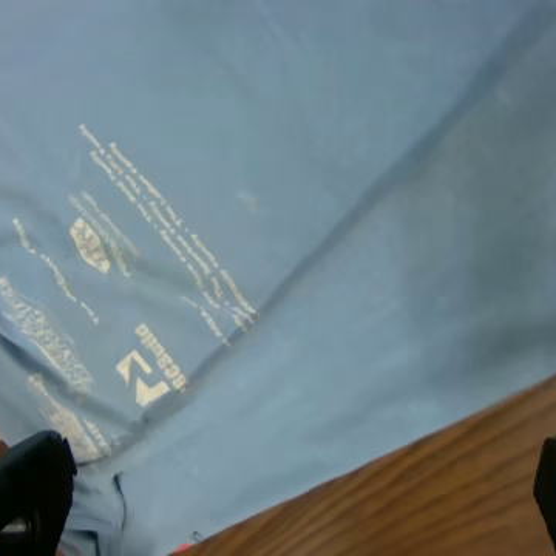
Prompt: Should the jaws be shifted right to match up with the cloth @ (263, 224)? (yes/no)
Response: No.

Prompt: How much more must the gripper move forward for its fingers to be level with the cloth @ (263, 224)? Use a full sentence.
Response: Measured along the approach axis, the fingertips are short of the cloth @ (263, 224) by 157 mm.

